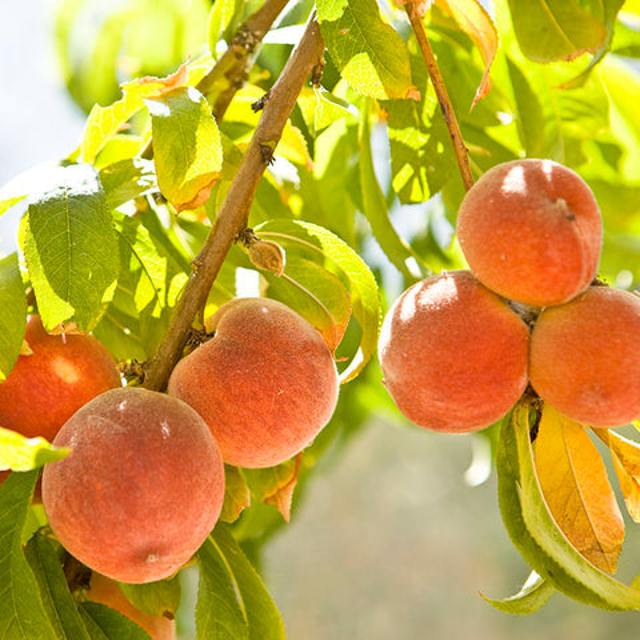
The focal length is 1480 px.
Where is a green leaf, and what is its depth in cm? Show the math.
Location: (382, 212)
Endpoints: (364, 114), (410, 280)
Size in pixels = √((410 - 364)² + (280 - 114)²) = 172 px
Actual size ≈ 8.1 cm
Depth = focal length · actual size / size in pixels = 1480 · 8.1 / 172 = 69.7 cm
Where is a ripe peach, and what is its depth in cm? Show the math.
Location: (135, 484)
Endpoints: (118, 579), (151, 391)
Size in pixels = √((151 - 118)² + (579 - 391)²) = 191 px
Actual size ≈ 6.7 cm
Depth = focal length · actual size / size in pixels = 1480 · 6.7 / 191 = 51.9 cm
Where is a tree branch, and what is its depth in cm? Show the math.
Location: (235, 203)
Endpoints: (152, 387), (318, 24)
Size in pixels = √((318 - 152)² + (387 - 24)²) = 399 px
Actual size ≈ 15.7 cm
Depth = focal length · actual size / size in pixels = 1480 · 15.7 / 399 = 58.2 cm
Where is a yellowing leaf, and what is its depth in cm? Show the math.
Location: (579, 490)
Endpoints: (546, 406), (611, 572)
Size in pixels = √((611 - 546)² + (572 - 406)²) = 178 px
Actual size ≈ 7.0 cm
Depth = focal length · actual size / size in pixels = 1480 · 7.0 / 178 = 58.2 cm
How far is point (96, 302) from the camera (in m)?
0.54
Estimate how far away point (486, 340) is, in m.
0.53
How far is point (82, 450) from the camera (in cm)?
52.2
